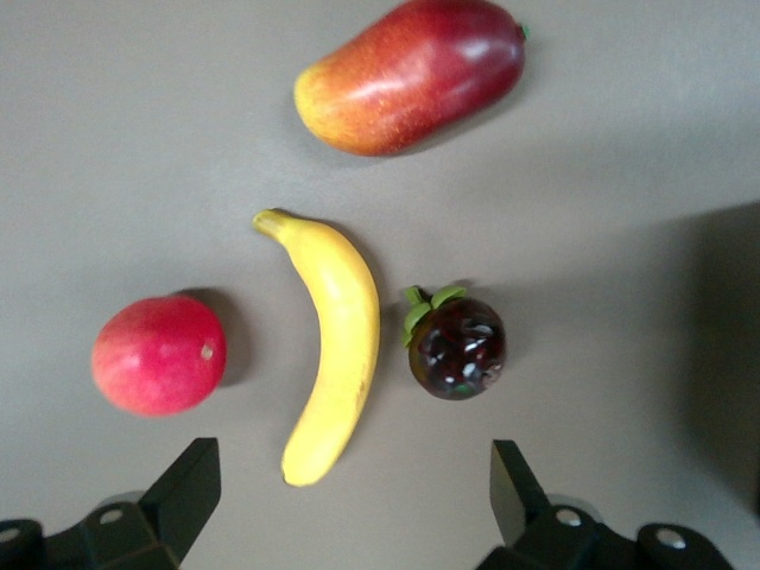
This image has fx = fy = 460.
(1) Numbering the items starting from the image's left edge, which gets number 1, the dark green-capped fruit at (x=455, y=337) or the banana?
Solution: The banana
(2) In the camera image, the dark green-capped fruit at (x=455, y=337) is present on which side of the apple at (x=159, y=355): right or left?
Solution: Right
(3) Is a small leftward camera yaw a good way to centre the apple?
Solution: Yes
